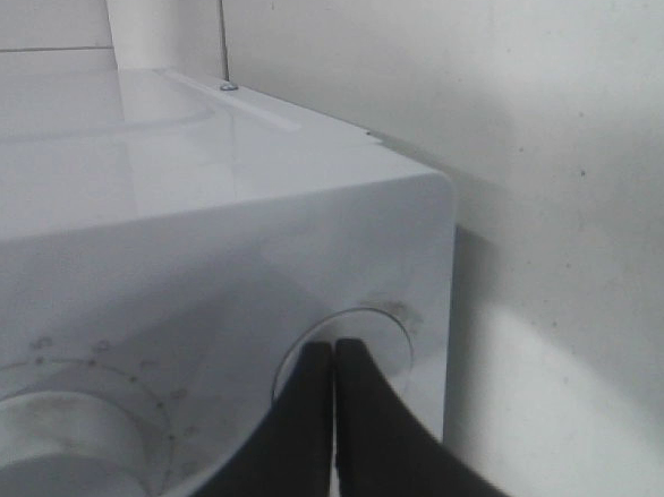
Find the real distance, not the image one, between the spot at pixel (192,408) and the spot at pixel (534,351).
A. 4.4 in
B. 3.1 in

B.

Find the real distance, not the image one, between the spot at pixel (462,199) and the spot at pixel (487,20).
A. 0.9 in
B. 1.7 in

B.

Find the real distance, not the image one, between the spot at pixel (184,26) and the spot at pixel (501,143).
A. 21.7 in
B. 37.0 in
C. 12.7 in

C.

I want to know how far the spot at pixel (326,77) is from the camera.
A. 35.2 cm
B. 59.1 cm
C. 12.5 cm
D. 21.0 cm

D.

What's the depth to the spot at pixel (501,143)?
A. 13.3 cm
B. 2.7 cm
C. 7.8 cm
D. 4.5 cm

A.

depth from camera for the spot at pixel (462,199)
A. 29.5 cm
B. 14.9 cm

B.

